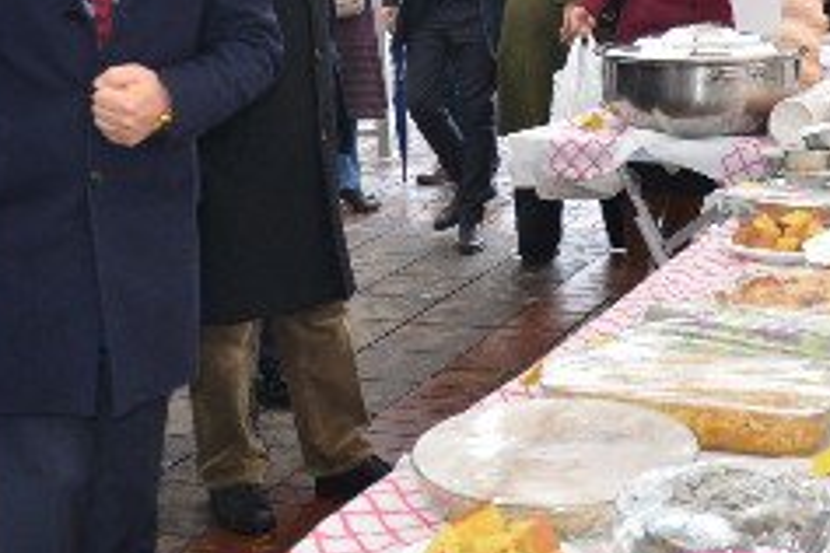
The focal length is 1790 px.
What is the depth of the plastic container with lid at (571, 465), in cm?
197.0
